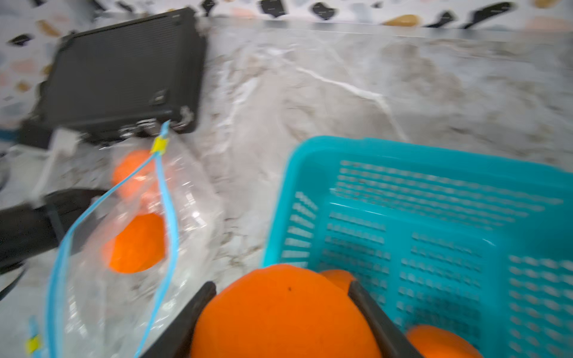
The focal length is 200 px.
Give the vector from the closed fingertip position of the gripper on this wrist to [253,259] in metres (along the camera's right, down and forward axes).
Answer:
(-0.040, 0.053, 0.180)

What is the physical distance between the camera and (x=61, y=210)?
0.22m

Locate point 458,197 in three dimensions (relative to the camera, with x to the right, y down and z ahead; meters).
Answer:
(0.166, 0.017, 0.188)

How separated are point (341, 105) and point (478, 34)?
22.9 cm

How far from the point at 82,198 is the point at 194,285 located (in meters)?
0.17

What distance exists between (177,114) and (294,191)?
0.761ft

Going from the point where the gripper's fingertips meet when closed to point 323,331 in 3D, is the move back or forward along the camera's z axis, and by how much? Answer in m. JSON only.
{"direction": "back", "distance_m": 0.032}

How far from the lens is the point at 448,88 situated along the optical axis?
0.29 meters

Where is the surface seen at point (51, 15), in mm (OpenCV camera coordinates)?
(-563, -371, 491)

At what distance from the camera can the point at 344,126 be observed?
0.30 m

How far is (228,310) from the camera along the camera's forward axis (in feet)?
0.22

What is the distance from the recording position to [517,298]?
0.20 meters

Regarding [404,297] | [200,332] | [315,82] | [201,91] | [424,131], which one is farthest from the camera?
[201,91]

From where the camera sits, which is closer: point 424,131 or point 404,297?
point 404,297

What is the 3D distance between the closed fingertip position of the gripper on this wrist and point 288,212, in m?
0.09

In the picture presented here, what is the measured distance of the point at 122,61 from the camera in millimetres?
346

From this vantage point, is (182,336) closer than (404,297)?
Yes

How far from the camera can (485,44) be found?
29.7 cm

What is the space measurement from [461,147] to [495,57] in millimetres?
146

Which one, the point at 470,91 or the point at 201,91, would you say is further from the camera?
the point at 201,91

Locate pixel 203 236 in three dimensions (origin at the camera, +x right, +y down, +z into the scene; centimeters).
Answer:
(-11.6, 8.1, 29.7)

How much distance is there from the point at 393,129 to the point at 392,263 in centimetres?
16.9

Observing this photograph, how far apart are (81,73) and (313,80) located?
0.41 meters

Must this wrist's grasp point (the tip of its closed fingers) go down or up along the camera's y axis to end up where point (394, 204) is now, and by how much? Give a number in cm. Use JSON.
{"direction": "up", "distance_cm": 2.1}

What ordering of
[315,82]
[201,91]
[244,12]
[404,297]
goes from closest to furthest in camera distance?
[404,297] < [315,82] < [201,91] < [244,12]

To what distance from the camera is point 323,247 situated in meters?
0.26

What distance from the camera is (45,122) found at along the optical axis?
1.123ft
